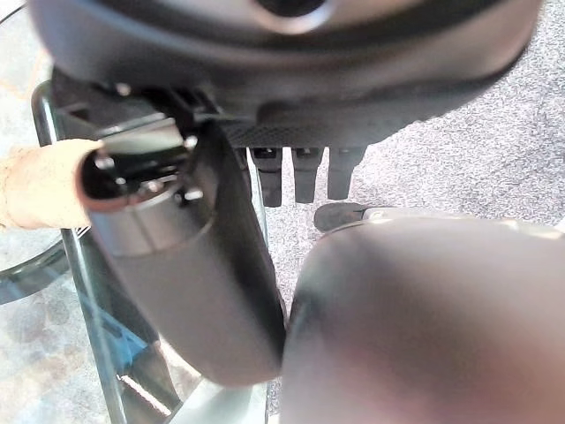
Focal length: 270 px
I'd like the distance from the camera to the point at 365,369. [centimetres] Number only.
8.9

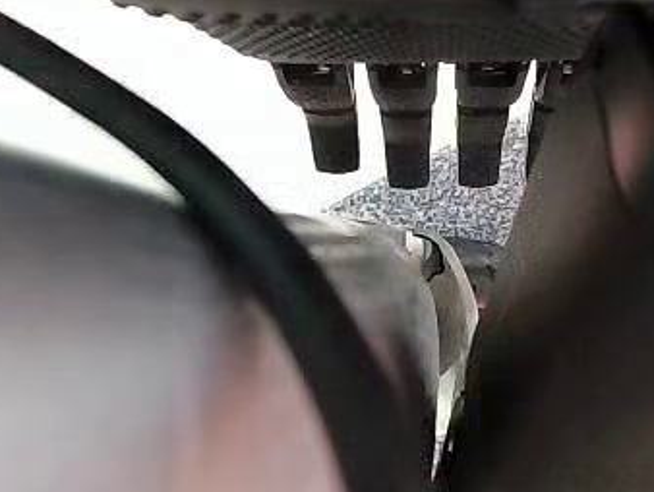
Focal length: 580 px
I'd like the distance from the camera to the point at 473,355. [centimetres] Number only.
8.6

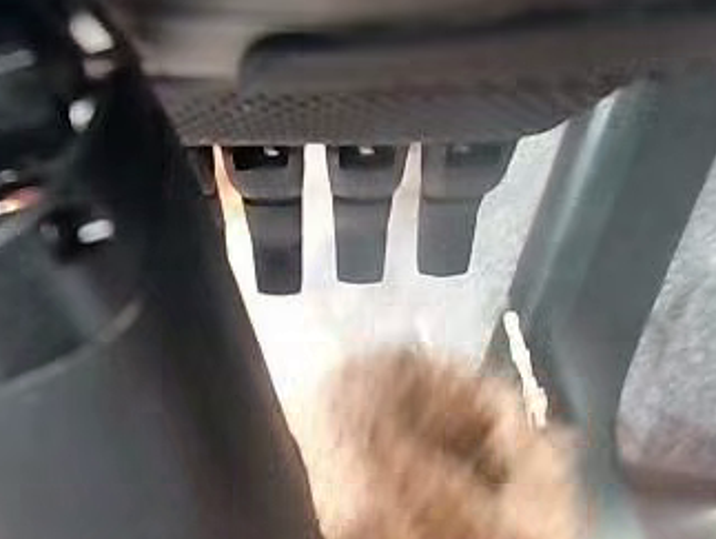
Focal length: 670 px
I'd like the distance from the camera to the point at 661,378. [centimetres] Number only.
69.8

